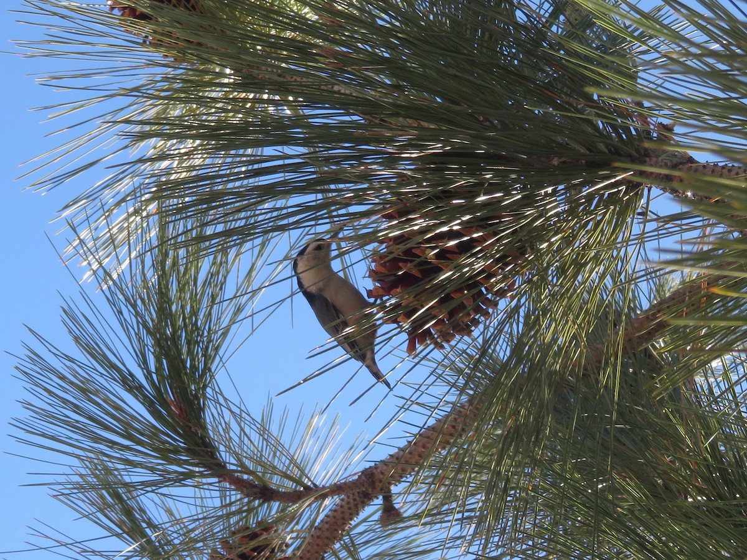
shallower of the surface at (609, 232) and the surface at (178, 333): surface at (609, 232)
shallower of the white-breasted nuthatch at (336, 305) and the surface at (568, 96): surface at (568, 96)
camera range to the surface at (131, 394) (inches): 29.1
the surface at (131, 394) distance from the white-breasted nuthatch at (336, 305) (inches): 9.2
